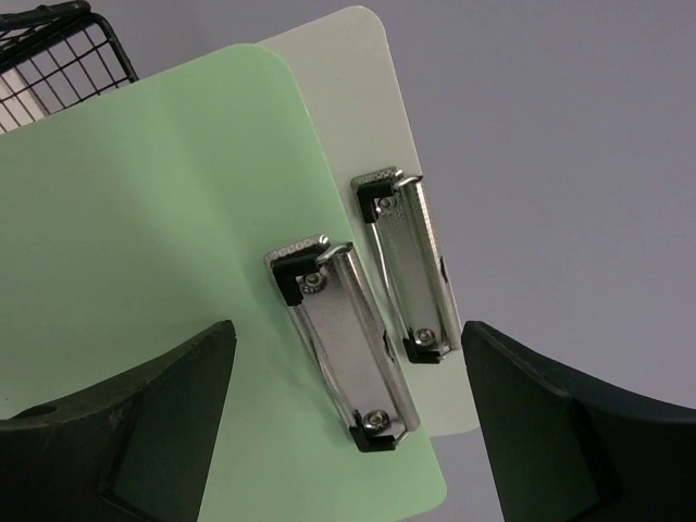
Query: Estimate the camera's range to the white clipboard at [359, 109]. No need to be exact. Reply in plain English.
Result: About 16 centimetres.
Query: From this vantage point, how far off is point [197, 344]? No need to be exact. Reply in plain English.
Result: 12 centimetres.
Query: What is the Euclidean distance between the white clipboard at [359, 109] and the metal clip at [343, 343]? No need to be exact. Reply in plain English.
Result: Just about 9 centimetres.
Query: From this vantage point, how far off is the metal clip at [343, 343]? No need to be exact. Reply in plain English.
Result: Close to 15 centimetres.
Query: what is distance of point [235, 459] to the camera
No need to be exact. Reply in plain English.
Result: 17 centimetres from the camera.
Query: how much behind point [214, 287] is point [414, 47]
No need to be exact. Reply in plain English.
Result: Approximately 10 centimetres.
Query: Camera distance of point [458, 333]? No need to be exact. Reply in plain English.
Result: I'd estimate 21 centimetres.
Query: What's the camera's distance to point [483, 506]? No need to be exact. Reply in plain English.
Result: Roughly 47 centimetres from the viewpoint.
